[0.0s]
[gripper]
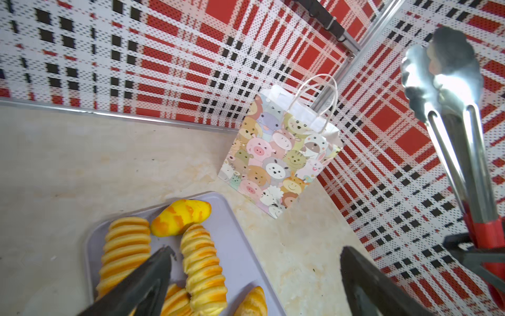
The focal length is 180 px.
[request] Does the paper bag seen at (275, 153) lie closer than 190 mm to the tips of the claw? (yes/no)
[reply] no
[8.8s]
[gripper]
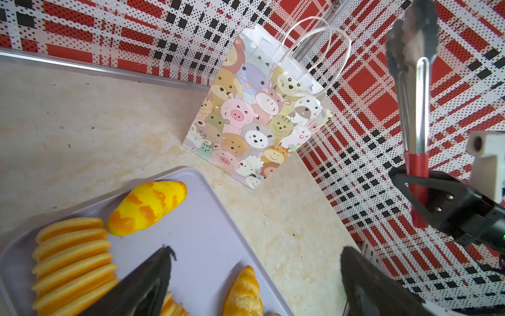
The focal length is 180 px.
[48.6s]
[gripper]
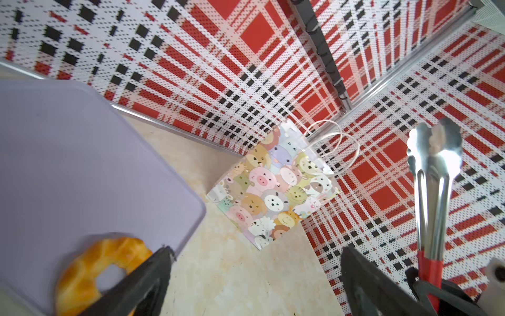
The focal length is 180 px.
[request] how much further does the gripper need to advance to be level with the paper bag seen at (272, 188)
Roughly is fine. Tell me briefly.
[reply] 274 mm in the pointing direction.
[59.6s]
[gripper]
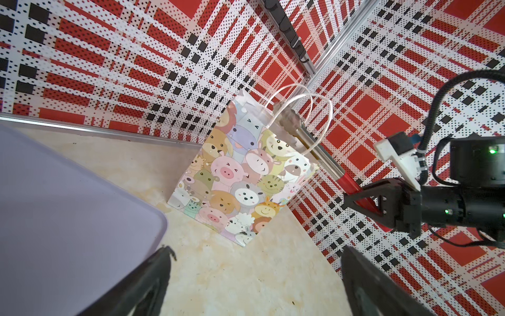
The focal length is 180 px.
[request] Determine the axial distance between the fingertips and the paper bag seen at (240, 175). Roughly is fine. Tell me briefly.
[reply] Around 232 mm to go.
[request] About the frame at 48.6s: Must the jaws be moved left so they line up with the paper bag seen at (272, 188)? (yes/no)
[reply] no
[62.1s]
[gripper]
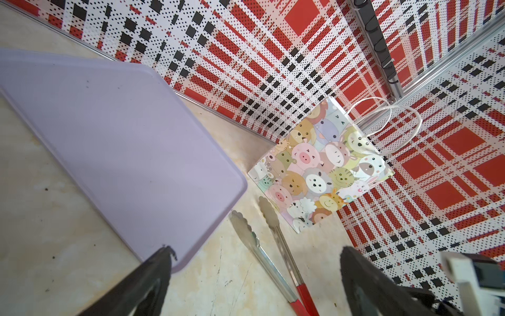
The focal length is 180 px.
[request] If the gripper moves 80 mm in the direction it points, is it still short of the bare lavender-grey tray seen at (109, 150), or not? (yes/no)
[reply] yes
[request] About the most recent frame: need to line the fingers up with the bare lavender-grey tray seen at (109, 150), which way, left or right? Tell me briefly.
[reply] Left for the bare lavender-grey tray seen at (109, 150).
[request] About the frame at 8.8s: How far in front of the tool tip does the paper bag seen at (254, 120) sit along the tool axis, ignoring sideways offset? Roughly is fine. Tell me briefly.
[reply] 272 mm.
